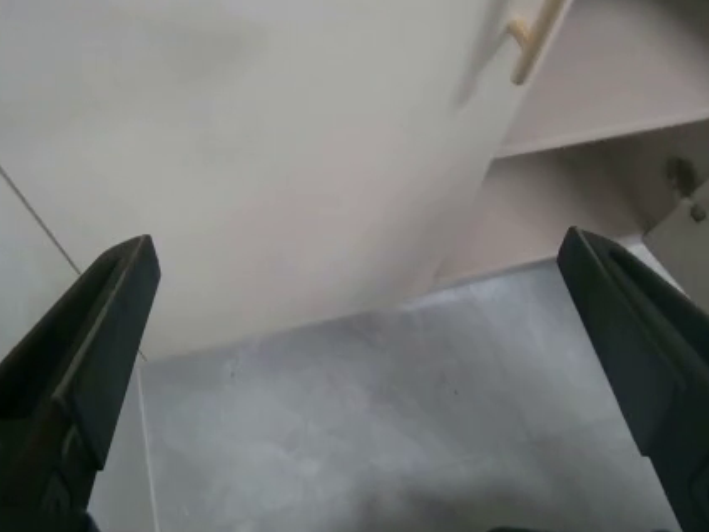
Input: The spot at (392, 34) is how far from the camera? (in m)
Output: 0.340m
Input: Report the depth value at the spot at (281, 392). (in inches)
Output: 31.0in
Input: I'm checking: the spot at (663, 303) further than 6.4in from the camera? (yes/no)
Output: no
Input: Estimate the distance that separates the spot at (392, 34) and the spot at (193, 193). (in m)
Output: 0.180m
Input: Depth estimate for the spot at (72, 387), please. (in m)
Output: 0.078m
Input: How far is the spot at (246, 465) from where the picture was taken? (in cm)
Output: 73.9cm
